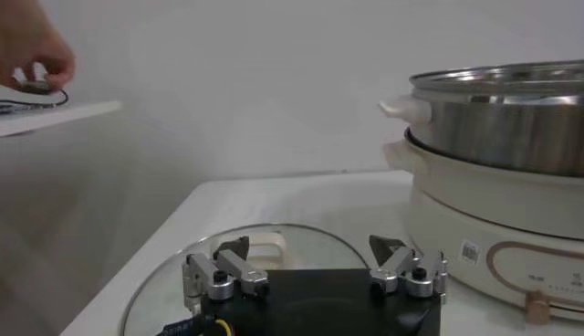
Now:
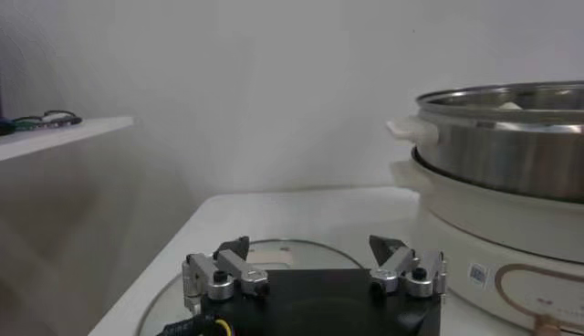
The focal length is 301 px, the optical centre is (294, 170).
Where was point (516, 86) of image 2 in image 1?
[510, 67]
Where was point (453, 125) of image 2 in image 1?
[447, 101]
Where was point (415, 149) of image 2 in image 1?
[408, 129]
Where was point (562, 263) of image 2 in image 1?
[554, 239]
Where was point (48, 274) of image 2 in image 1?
[38, 263]
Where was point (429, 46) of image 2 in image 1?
[423, 27]
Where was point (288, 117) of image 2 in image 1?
[281, 101]
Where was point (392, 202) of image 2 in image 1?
[386, 187]
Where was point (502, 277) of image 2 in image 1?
[494, 254]
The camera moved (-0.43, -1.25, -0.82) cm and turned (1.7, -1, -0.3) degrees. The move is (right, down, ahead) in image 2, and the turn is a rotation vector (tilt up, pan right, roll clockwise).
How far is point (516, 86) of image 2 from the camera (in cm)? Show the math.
Match in image 1: (510, 67)
Lens distortion: small
Without the rotation = (510, 67) rotated by (-1.7, 1, 0.3) degrees = (516, 77)
Parallax in y = 77 - 86 = -9 px, too small to triangulate
Estimated depth ≈ 44.7 cm
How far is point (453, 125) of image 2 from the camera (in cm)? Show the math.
Match in image 1: (447, 101)
Lens distortion: small
Without the rotation = (447, 101) rotated by (-1.7, 1, 0.3) degrees = (453, 111)
Parallax in y = 111 - 125 = -14 px
Pixels from centre = 111 - 170 = -59 px
Depth = (focal length * move down - pixels from centre * move ahead) / parallax = (301 * (-1.25) - (-59) * (-0.82)) / (-14) = (-376.25 - 48.38) / (-14) = -424.63 / (-14) = 30.3 cm
